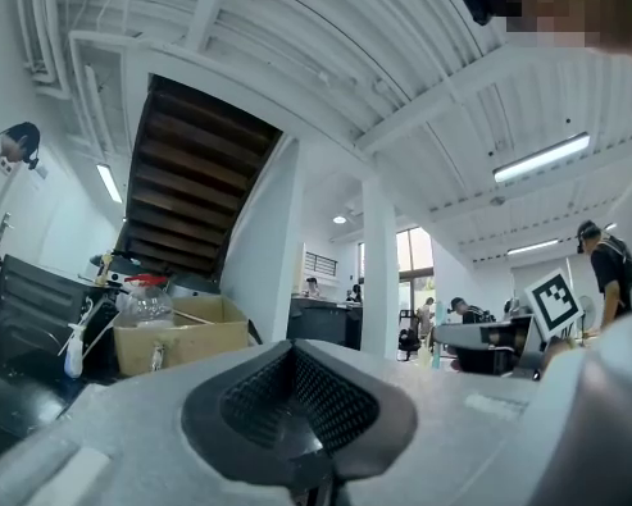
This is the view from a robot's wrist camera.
(1) the depth at the spot at [145, 236]?
Solution: Approximately 1.9 m.
(2) depth from camera for the spot at [387, 172]
Solution: Depth: 2.0 m.
(3) Give me the depth of the spot at [427, 229].
Solution: Around 3.1 m.
(4) How far away from the viewer does the spot at [195, 83] sit?
Solution: Looks like 1.0 m.
(5) Check which of the spot at [468, 190] and the spot at [437, 329] is farther from the camera.
Solution: It would be the spot at [468, 190].
